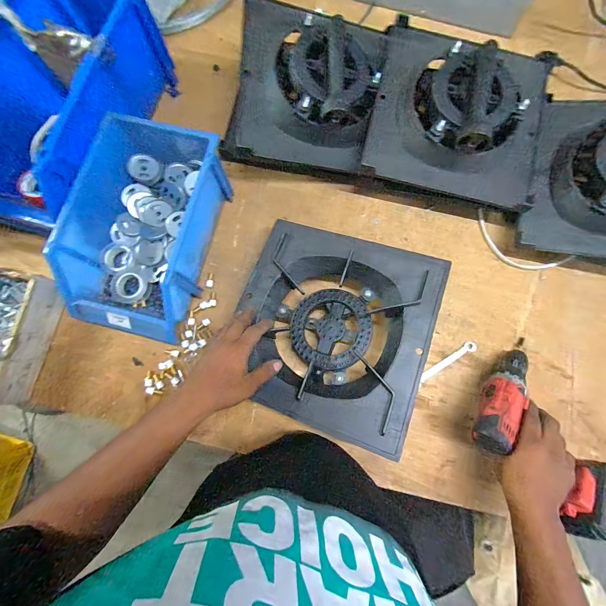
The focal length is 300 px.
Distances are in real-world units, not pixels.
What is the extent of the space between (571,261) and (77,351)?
0.921 metres

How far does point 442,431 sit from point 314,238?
392 millimetres

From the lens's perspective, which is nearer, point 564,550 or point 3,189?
point 564,550

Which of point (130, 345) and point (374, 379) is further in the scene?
point (130, 345)

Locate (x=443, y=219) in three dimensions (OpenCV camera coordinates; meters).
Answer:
(0.276, -0.166, 0.590)

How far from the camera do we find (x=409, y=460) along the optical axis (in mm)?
499

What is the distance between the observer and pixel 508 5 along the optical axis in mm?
586

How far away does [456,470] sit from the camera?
495mm

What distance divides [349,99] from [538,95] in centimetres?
33.9

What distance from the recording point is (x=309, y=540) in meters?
0.228

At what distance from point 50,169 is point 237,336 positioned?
0.363m

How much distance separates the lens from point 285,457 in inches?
17.20

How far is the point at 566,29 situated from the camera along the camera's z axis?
65.8cm

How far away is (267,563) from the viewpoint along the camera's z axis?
7.69 inches

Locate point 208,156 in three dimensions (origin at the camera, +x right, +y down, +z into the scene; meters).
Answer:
(-0.149, -0.231, 0.473)

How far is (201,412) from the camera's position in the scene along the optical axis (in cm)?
35.1

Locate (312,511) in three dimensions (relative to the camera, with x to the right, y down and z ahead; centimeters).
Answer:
(0.8, 18.1, 25.9)

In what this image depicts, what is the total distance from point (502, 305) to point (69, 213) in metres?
0.747

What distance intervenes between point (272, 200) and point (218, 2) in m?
0.523

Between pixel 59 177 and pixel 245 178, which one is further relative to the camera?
pixel 245 178

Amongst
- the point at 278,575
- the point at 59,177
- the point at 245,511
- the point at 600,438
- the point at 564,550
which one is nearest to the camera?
the point at 278,575

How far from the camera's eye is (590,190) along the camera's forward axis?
0.495 m

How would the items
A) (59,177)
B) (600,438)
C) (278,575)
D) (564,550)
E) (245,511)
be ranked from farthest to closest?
1. (600,438)
2. (59,177)
3. (564,550)
4. (245,511)
5. (278,575)
